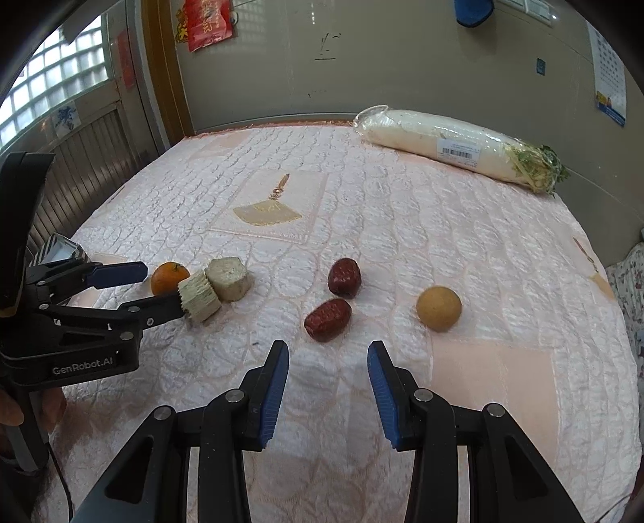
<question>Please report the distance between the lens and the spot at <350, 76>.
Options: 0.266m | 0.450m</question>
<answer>0.450m</answer>
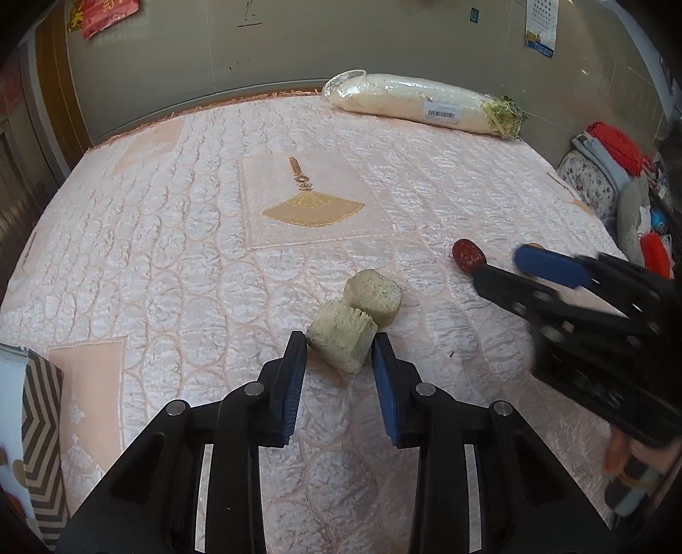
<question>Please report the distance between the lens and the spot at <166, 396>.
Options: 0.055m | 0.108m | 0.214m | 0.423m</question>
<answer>0.108m</answer>
